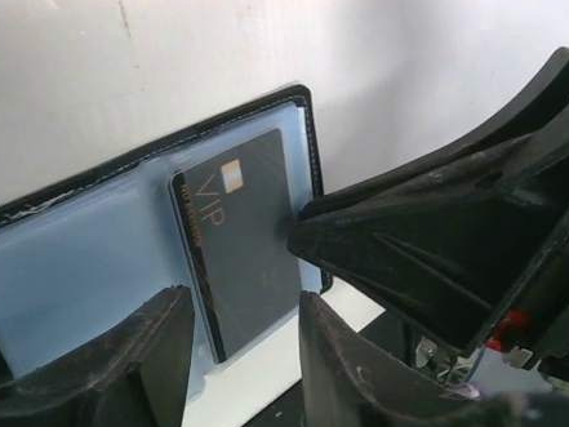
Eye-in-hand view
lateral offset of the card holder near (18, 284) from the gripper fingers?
Left by 6.7cm.
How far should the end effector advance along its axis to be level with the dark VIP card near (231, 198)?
5.6cm.
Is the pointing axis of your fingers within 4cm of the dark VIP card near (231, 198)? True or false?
True.
